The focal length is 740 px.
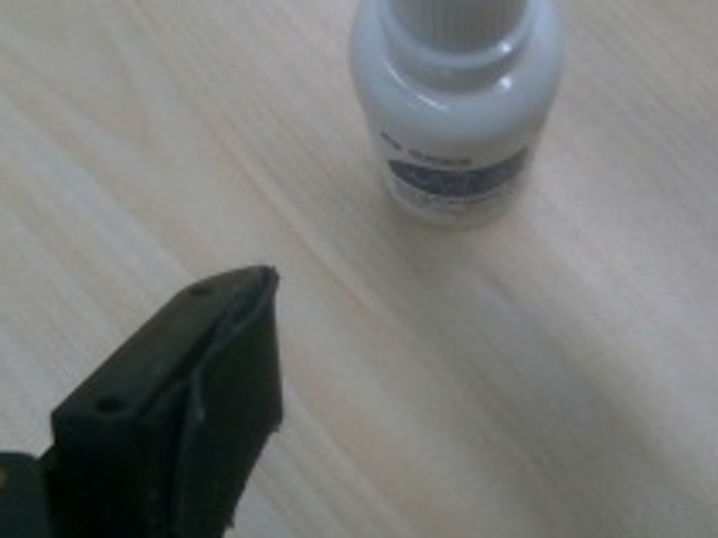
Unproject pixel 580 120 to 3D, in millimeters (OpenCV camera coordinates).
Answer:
(46, -31, 148)

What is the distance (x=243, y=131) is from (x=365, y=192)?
0.093 feet

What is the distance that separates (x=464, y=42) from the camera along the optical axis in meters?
0.086

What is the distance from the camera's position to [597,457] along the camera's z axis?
5.33 inches

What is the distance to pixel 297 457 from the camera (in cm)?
14.3

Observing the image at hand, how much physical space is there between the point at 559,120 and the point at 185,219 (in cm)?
7.8

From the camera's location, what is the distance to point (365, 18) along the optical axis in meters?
0.101

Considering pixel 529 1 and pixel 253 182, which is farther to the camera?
pixel 253 182

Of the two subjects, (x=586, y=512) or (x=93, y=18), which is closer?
(x=586, y=512)

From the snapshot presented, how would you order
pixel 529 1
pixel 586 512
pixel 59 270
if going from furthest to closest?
pixel 59 270, pixel 586 512, pixel 529 1

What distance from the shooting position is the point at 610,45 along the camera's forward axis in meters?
0.150

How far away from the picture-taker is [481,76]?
9.1 centimetres

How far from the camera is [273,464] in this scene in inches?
5.66

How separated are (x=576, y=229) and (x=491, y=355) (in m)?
0.030

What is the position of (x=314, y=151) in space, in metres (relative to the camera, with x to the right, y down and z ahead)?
(-0.008, -0.024, 0.153)

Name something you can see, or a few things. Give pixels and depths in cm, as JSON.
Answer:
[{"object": "bottle", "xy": [454, 56], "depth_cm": 8.8}]

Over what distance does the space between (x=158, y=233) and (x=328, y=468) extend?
0.057 meters

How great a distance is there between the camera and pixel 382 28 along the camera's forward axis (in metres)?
0.095
